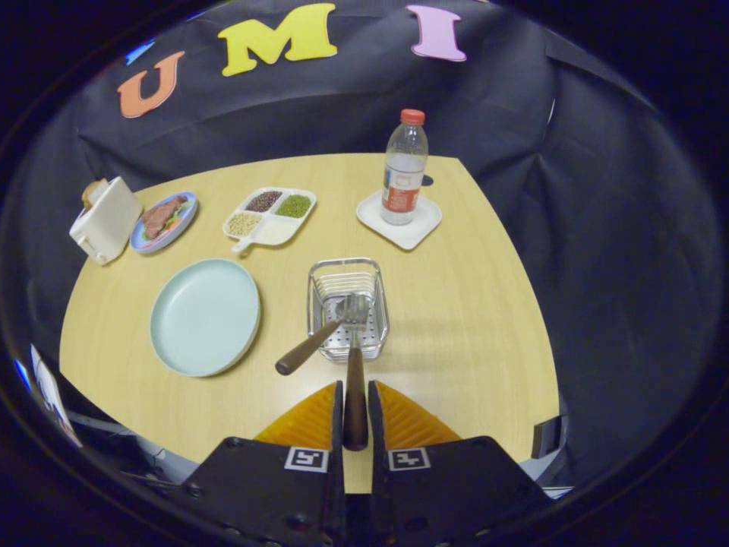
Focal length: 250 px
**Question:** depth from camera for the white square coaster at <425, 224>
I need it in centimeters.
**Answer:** 40.9 centimeters.

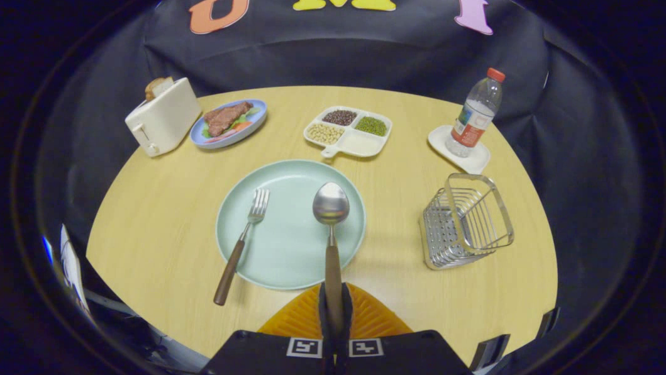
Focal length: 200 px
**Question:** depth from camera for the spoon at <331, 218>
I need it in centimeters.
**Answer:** 20.5 centimeters.

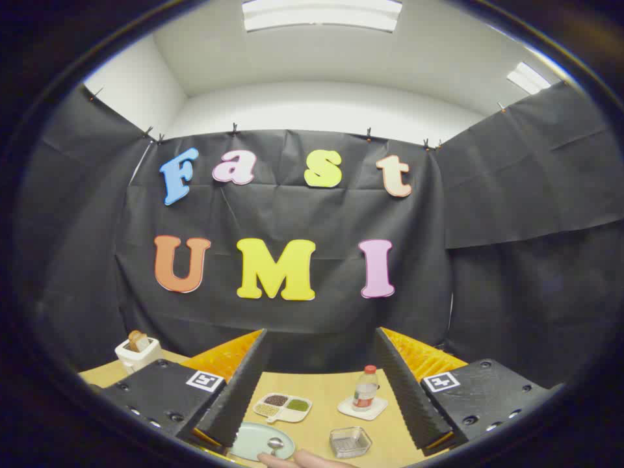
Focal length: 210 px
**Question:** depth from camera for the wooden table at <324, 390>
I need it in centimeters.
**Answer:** 54.1 centimeters.

